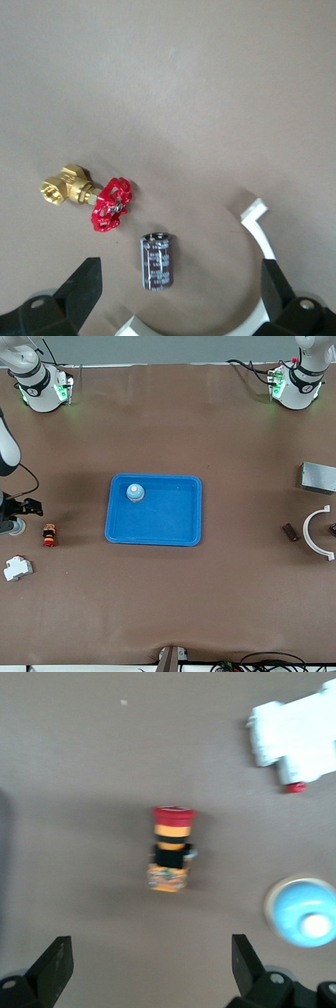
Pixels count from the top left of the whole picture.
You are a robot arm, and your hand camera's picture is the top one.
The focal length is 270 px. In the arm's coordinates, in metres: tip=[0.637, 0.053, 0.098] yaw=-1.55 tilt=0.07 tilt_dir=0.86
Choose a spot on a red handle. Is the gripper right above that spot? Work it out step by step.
Red handle: pixel (103, 216)
Spot straight below the gripper: (193, 229)
Gap right in the picture ~ -0.073 m
Gap up in the picture ~ 0.023 m
Picture right, in the arm's axes = (cos(yaw), sin(yaw)) = (cos(-1.55), sin(-1.55)) = (0.021, -1.000)
Picture up, in the arm's axes = (-sin(yaw), cos(yaw)) = (1.000, 0.021)
Move = gap right * picture right + gap up * picture up = -0.073 * (0.021, -1.000) + 0.023 * (1.000, 0.021) = (0.021, 0.073) m
New position = tip + move = (0.637, 0.053) + (0.021, 0.073) = (0.658, 0.126) m
Length of the move = sqrt(0.021**2 + 0.073**2) = 0.076 m
Lined up (within 0.02 m)? 0.076 >= 0.02, so no
